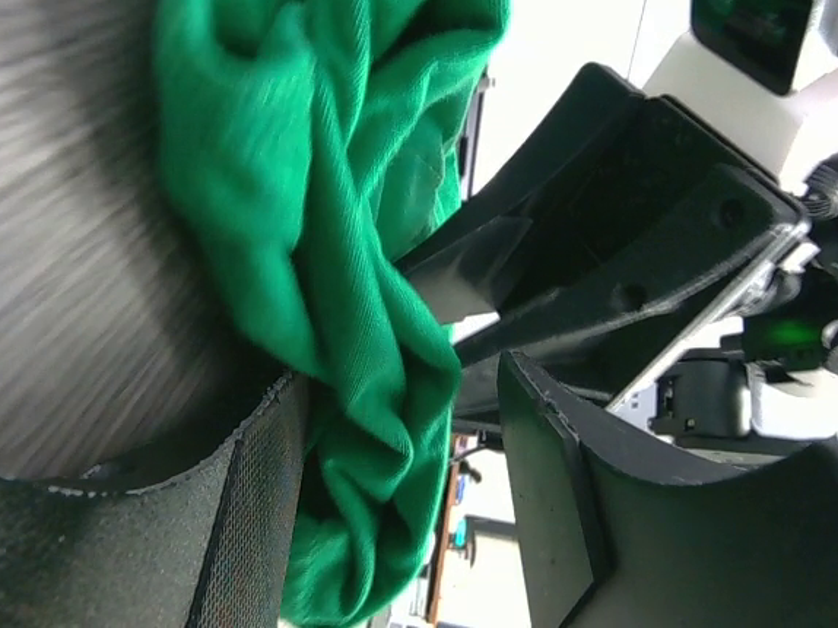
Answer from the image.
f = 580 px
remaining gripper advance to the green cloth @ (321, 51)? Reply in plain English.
It's 0.7 centimeters.
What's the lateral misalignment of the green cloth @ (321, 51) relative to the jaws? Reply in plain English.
Estimate: 1.3 centimeters left.
